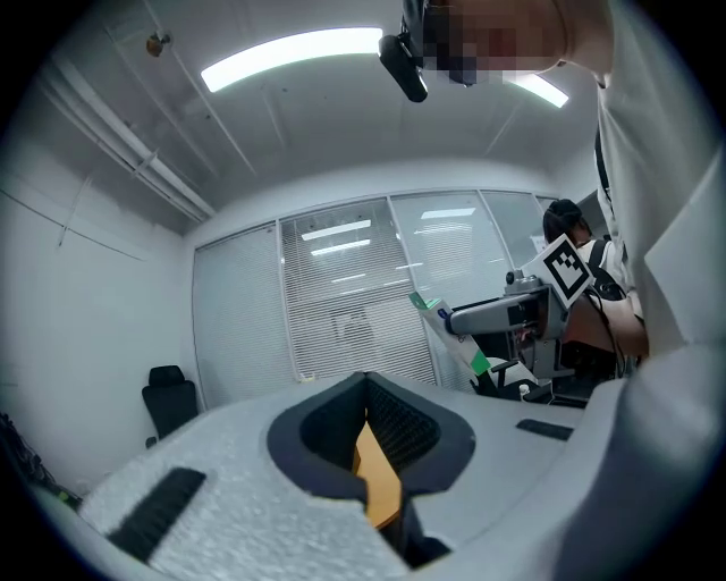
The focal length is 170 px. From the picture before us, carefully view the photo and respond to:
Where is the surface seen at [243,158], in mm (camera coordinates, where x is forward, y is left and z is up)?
(1173, 1127, 1259)

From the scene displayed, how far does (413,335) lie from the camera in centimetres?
124.1

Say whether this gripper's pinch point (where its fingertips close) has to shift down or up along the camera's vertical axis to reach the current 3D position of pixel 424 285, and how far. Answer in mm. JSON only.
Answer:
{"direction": "up", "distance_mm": 101}

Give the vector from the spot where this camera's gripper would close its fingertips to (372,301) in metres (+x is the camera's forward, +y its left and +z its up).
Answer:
(1.177, -0.066, -0.021)

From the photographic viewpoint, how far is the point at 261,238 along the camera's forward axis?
4.506ft

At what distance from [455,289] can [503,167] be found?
5.986ft

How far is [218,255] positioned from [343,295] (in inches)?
51.07

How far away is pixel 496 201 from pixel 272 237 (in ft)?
7.30

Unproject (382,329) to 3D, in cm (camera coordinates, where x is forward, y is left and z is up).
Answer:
(125.2, -14.9, -28.5)

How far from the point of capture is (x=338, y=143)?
150.2 centimetres

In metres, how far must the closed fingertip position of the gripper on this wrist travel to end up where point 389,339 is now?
1.19

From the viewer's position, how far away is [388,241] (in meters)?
1.36

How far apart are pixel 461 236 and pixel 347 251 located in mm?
996

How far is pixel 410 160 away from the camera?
1.46 meters

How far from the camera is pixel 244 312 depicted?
4.185 ft

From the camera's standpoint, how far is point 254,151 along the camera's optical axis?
58.81 inches

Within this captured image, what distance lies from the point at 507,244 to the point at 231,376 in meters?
2.79

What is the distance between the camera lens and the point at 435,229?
4.447 feet

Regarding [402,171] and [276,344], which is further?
[402,171]

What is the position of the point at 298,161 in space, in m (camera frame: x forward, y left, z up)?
(1.472, 0.666, 1.355)

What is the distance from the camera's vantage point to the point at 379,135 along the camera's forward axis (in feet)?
4.98

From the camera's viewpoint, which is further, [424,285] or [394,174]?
[394,174]

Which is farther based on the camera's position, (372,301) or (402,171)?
(402,171)

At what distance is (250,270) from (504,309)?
1.65m

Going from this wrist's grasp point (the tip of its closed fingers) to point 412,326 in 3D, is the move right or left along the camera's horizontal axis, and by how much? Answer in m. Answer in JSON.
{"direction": "right", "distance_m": 0.365}
